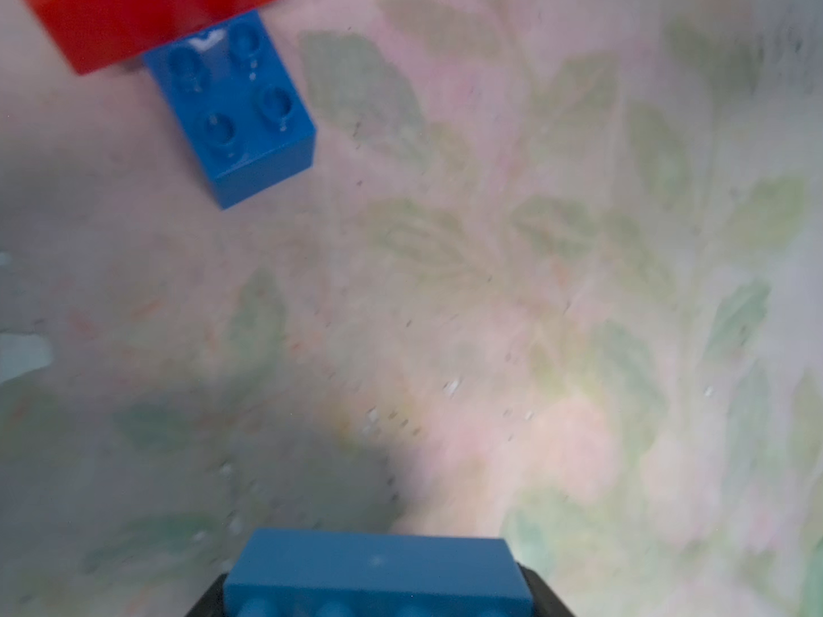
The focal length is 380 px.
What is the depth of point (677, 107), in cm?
14.8
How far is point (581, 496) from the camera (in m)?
0.14
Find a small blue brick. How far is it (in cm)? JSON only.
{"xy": [220, 74], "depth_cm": 9.4}
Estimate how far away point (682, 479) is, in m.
0.15
